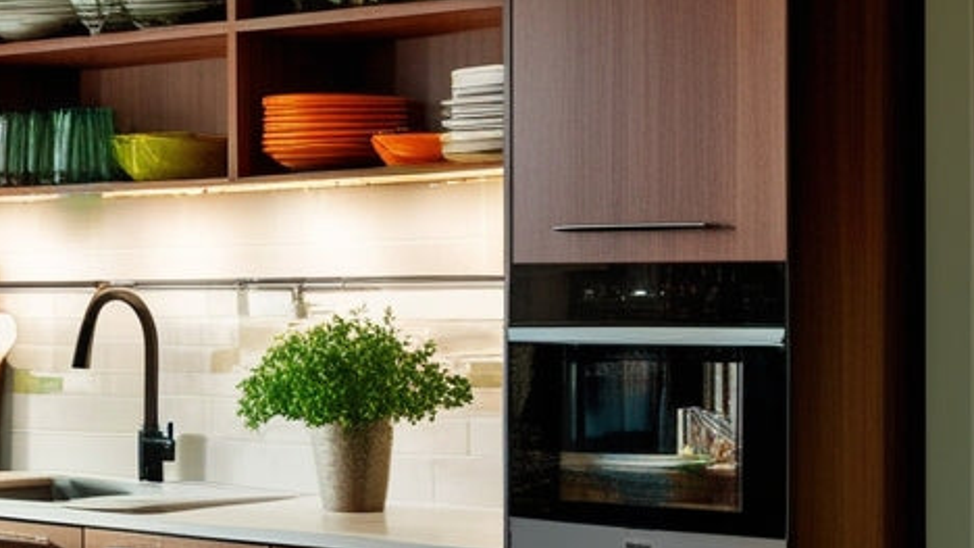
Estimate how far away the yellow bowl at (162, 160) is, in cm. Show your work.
Opposite edges: (114, 157), (226, 156)
Actual size ≈ 23.6 cm
Size in the image = √((226 − 114)² + (157 − 156)²) = 112 px
Focal length ≈ 2200 px
Depth = focal length × actual size / size in the image = 2200 × 23.6 / 112 = 463.6 cm
